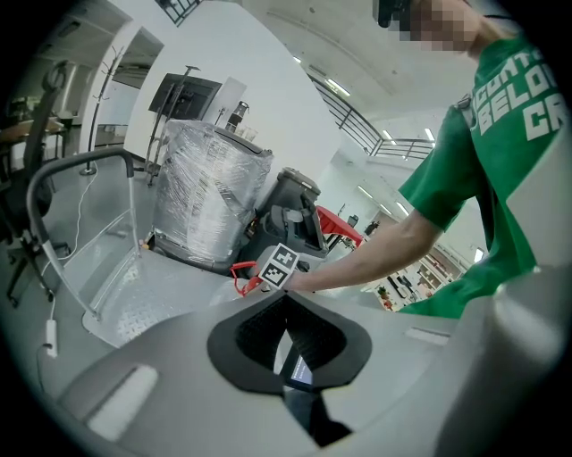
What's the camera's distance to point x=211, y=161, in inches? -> 24.7 inches
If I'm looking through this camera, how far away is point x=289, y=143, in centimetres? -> 196.1 centimetres
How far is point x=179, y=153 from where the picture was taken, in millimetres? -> 572 millimetres
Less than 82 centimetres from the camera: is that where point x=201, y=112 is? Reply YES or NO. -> NO
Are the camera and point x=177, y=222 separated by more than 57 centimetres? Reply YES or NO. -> YES
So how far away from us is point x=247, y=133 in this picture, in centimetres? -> 80.0 centimetres
